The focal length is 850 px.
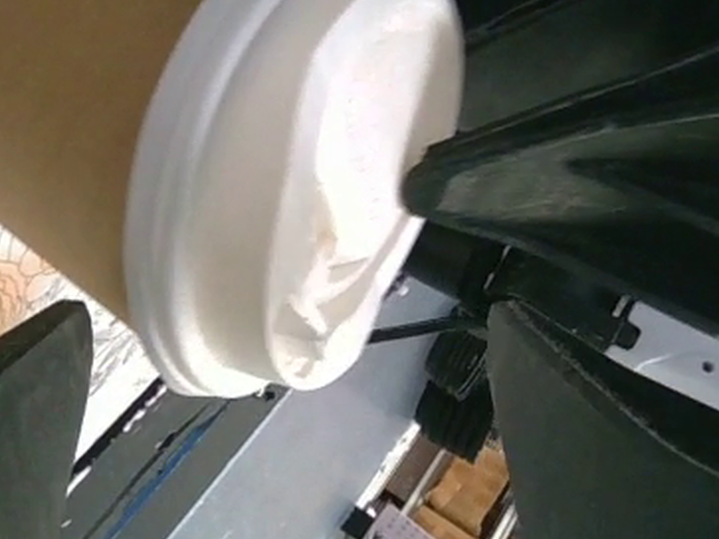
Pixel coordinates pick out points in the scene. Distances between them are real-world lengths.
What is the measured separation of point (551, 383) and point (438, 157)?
70 millimetres

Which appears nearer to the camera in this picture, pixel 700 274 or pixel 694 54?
pixel 694 54

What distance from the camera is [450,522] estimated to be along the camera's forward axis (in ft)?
13.38

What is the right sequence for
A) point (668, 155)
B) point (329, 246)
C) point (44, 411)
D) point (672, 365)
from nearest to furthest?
point (44, 411) → point (329, 246) → point (668, 155) → point (672, 365)

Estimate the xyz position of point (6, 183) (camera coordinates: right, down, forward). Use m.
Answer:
(-0.063, -0.015, 0.146)

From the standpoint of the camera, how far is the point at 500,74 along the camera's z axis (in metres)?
0.19

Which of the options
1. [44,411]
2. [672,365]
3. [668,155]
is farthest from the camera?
[672,365]

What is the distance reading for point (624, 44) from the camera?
0.18 m

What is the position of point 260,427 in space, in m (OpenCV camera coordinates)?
(-0.058, 0.089, 0.495)

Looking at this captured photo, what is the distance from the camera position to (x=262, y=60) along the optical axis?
0.12 meters

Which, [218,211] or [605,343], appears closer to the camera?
[218,211]

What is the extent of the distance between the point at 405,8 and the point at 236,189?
4.7cm

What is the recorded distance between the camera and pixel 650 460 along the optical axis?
0.08m

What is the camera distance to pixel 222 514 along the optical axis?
1.687 ft

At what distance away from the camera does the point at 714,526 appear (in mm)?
72

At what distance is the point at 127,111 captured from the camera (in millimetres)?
127

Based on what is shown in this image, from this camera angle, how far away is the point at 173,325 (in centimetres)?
12.7

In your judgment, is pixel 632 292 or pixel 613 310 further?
pixel 613 310

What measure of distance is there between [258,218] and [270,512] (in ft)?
1.70

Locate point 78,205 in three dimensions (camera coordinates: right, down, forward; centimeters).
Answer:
(-4.5, -1.0, 13.4)

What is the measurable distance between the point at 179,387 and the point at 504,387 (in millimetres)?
52

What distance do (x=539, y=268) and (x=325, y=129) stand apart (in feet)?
1.06

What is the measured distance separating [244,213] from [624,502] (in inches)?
2.51
